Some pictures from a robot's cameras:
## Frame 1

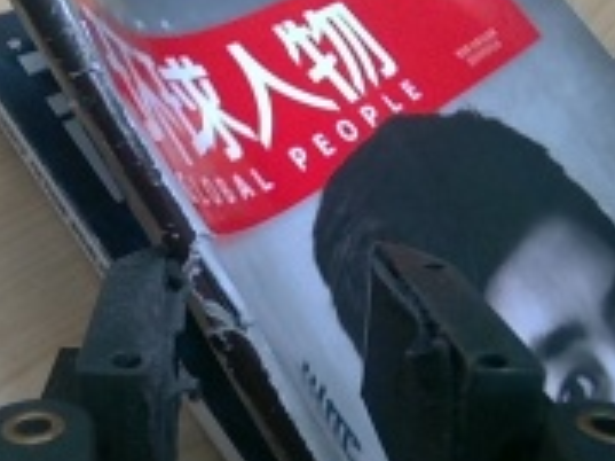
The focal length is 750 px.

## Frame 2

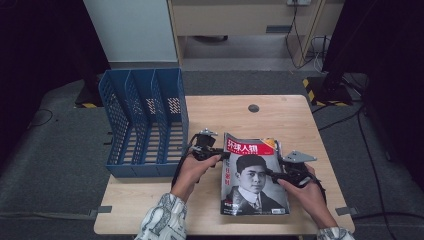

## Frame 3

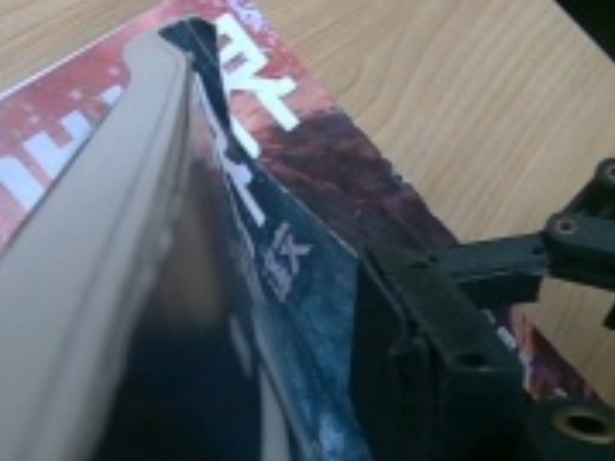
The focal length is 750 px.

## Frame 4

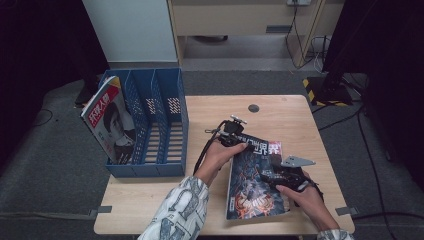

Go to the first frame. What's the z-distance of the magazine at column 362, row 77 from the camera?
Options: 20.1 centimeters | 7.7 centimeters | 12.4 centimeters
20.1 centimeters
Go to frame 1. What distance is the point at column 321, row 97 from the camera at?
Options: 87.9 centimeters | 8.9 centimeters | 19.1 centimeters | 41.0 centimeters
19.1 centimeters
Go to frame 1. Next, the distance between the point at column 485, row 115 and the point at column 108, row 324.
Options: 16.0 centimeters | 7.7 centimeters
16.0 centimeters
